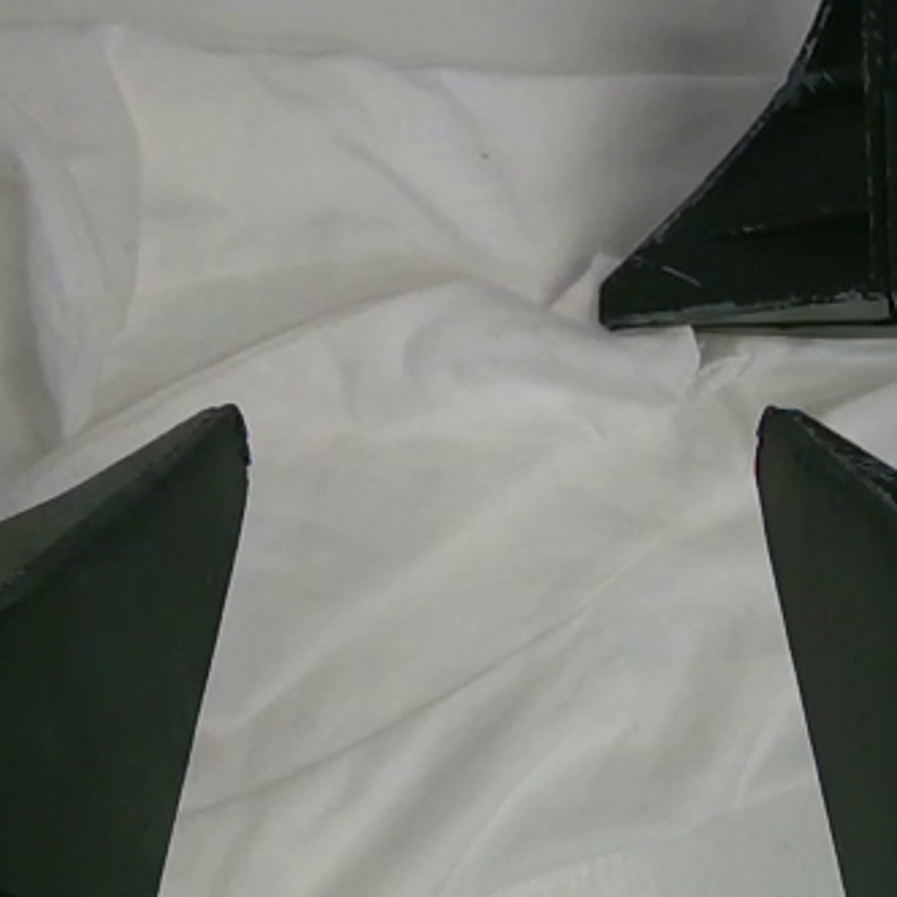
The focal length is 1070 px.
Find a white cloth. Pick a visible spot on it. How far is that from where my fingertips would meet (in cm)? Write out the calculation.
Where the fingertips would meet: pixel (498, 432), depth ~ 14.9 cm
White cloth: pixel (499, 659), depth ~ 28.5 cm
Forward = object depth - fingertip depth = 28.5 - 14.9 = 13.6 cm
Right of the fingertips ~ -0.1 cm
Down from the fingertips ~ 7.7 cm
Total distance = sqrt(forward**2 + right**2 + down**2) = sqrt(13.6**2 + (-0.1)**2 + 7.7**2) = 15.6 cm
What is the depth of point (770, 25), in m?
0.37
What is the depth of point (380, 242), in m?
0.30
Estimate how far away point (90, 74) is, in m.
0.28
